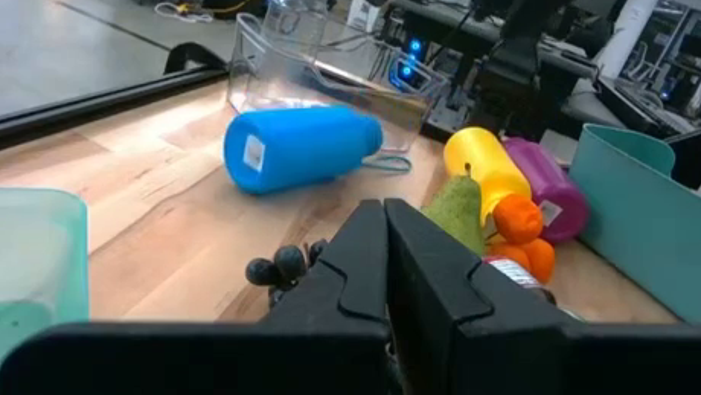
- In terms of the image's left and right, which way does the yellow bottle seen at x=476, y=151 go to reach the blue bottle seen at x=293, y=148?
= left
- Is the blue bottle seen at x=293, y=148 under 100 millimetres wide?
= Yes
